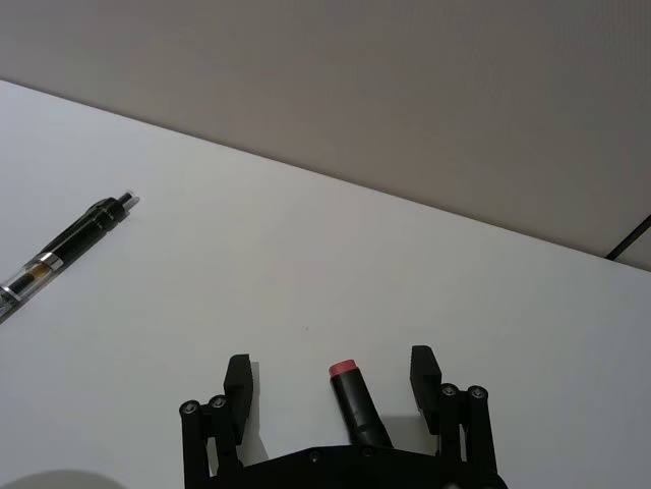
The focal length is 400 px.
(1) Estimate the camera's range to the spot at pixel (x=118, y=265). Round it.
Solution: I'd estimate 0.22m.
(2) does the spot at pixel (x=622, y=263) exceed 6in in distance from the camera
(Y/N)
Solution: Y
